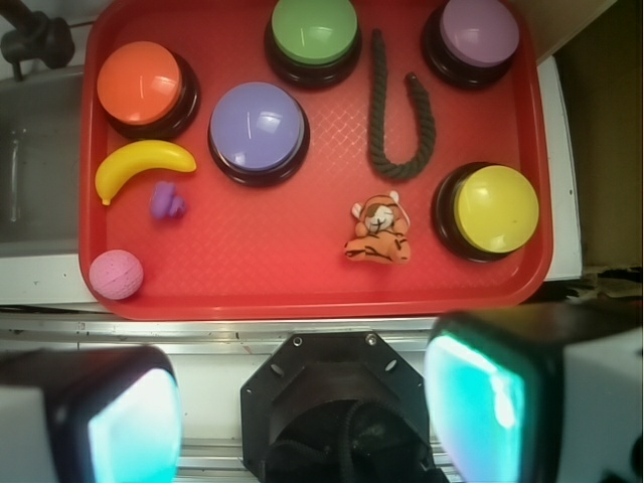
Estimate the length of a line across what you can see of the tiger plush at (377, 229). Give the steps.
True size ≈ 5.4 cm
Edge pixels: (377, 195), (377, 261)
Size in pixels = 261 − 195 = 66 px
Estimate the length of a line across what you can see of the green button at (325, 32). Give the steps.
True size ≈ 6.7 cm
Edge pixels: (274, 32), (355, 32)
Size in pixels = 355 − 274 = 81 px
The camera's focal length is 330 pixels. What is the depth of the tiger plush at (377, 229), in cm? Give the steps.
Depth = focal length × true size / size in pixels = 330 × 5.4 / 66 = 27.0 cm
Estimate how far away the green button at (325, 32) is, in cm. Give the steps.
Depth = focal length × true size / size in pixels = 330 × 6.7 / 81 = 27.3 cm
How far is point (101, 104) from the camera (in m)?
0.28
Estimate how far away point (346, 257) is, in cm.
29.0
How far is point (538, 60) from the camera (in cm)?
28.8
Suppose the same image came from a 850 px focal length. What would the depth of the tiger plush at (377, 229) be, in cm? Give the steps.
Depth = focal length × true size / size in pixels = 850 × 5.4 / 66 = 69.5 cm
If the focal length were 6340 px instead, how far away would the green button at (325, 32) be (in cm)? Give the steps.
Depth = focal length × true size / size in pixels = 6340 × 6.7 / 81 = 524.4 cm
